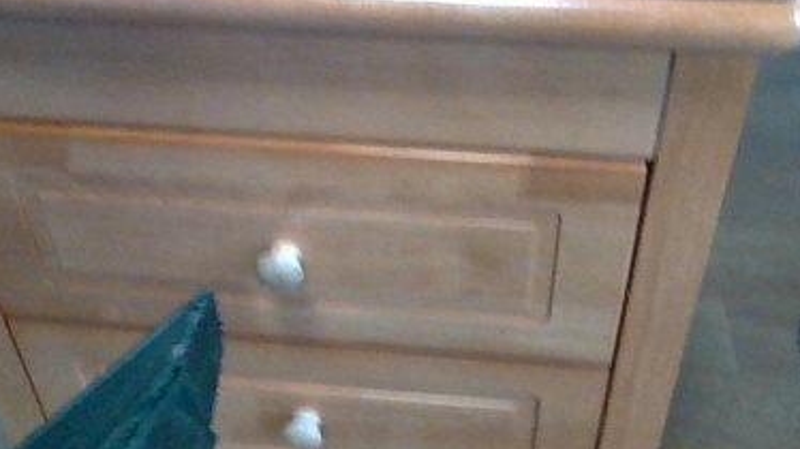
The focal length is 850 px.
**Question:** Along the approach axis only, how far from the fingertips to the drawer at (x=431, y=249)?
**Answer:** Something like 286 mm.

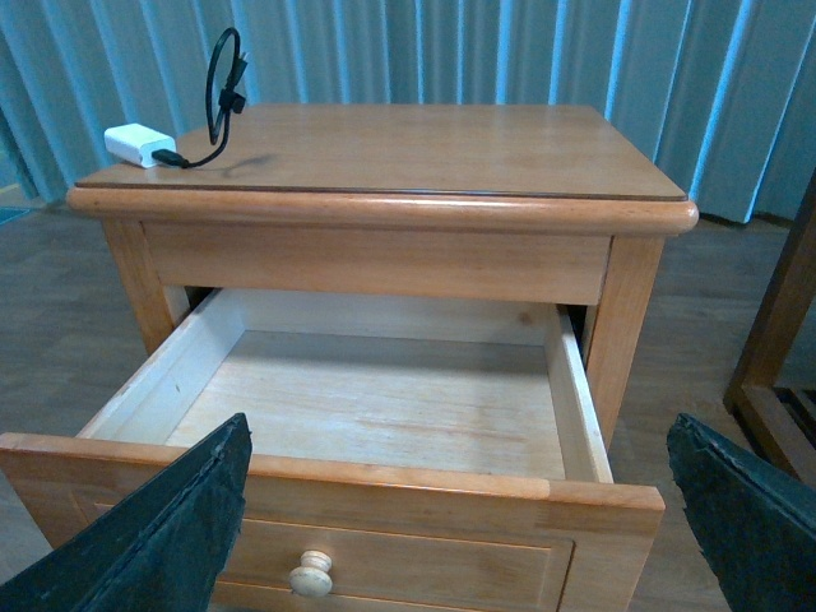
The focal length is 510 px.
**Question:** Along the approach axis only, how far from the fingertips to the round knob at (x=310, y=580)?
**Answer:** Something like 95 mm.

